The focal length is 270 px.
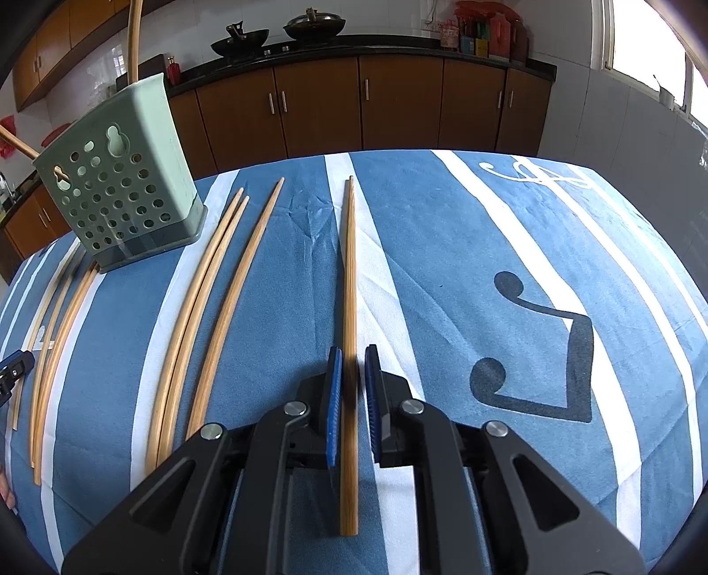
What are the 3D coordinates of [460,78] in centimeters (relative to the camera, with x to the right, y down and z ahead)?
(52.6, -102.6, 97.0)

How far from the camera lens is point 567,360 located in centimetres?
11.7

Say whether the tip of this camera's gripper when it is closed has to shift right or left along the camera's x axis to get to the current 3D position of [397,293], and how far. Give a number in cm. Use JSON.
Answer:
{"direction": "right", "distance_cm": 2.4}

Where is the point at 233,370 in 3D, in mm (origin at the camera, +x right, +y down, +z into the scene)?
(-61, 43, 126)

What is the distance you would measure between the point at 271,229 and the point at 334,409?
0.16m

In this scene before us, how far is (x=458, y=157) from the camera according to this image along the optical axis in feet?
0.94

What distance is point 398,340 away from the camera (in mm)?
135

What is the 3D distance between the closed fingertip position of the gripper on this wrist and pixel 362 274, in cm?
5.8

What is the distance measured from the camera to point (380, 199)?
222mm

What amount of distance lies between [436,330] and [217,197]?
239mm

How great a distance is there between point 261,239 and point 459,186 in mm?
188

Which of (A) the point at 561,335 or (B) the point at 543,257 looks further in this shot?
(B) the point at 543,257

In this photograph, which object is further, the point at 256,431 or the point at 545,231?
the point at 545,231

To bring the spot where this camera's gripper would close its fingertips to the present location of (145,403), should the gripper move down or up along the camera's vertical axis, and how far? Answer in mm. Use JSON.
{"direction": "down", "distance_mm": 29}

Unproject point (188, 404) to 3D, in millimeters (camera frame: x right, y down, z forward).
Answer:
(-86, 61, 113)

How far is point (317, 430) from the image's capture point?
0.07m

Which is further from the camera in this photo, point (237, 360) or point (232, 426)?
point (237, 360)

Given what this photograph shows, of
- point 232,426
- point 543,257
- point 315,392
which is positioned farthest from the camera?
point 543,257

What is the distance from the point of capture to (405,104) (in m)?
1.08

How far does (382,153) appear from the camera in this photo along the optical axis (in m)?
0.29

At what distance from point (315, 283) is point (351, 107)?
1233mm

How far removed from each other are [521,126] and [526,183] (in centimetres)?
145.9

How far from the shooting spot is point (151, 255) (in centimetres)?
19.2

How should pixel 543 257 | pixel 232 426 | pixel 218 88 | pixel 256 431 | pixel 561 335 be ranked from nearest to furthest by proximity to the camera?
pixel 256 431, pixel 232 426, pixel 561 335, pixel 543 257, pixel 218 88

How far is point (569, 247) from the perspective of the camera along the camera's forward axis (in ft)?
0.59

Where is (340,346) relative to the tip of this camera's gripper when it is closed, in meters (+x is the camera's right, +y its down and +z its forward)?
(-0.008, -0.007, 0.006)

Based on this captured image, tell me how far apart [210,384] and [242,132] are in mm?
1310
